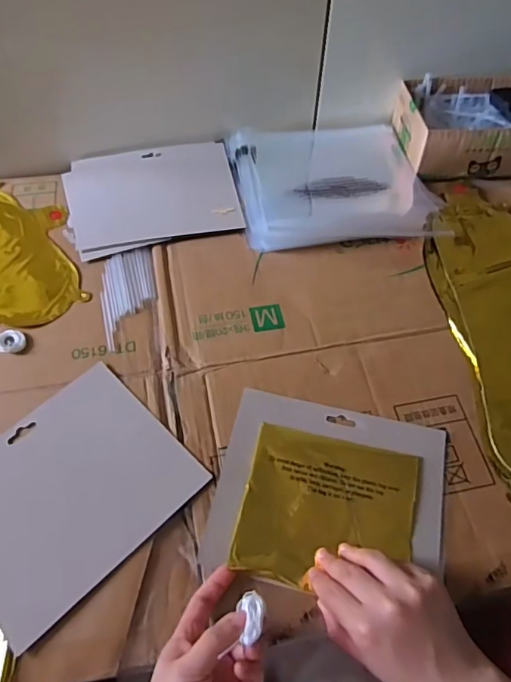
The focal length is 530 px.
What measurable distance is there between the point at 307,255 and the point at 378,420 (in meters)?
0.223

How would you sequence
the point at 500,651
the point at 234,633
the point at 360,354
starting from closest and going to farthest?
1. the point at 234,633
2. the point at 360,354
3. the point at 500,651

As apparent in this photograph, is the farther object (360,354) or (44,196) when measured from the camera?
(44,196)

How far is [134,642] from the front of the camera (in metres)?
0.406

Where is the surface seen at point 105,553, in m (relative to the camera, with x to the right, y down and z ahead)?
(-0.125, 0.177, 0.437)

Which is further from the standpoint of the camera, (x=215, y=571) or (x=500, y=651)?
(x=500, y=651)

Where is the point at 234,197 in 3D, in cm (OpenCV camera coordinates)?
(-2.6, -18.1, 66.3)

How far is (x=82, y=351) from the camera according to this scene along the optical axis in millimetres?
544

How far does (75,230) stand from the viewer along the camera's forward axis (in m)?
0.638

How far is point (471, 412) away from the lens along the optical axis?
1.684 feet

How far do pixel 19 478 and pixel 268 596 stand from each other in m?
0.240

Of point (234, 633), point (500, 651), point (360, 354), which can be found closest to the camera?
point (234, 633)

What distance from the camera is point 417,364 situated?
0.542 m

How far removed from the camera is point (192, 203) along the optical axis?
0.662 m

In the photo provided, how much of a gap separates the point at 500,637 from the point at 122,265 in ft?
2.056

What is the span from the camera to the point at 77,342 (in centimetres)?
55.0

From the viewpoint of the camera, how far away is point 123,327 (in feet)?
1.843

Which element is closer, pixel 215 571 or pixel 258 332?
pixel 215 571

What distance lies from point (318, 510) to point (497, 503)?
0.161 meters

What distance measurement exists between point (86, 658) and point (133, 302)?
0.335 metres

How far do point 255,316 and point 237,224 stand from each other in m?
0.138

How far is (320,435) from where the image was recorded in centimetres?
49.4

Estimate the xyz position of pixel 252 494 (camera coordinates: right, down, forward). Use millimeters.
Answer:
(-3, 134, 456)
